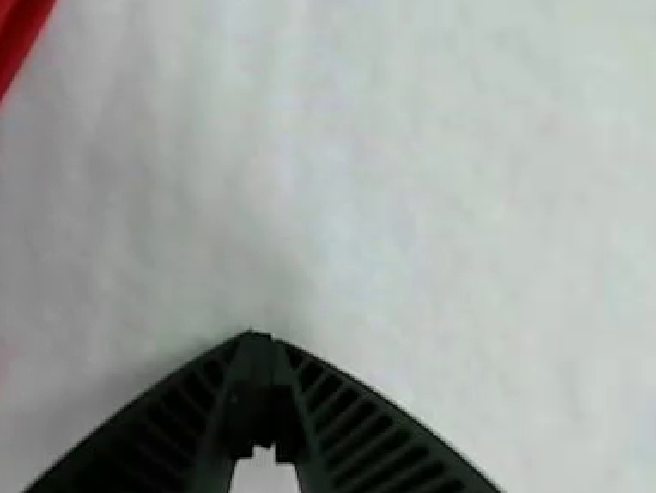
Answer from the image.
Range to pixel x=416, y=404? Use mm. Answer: 122
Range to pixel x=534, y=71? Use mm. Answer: 111
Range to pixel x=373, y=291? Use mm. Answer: 119
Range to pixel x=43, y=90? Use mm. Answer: 114
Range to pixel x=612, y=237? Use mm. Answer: 116
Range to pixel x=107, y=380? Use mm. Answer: 123
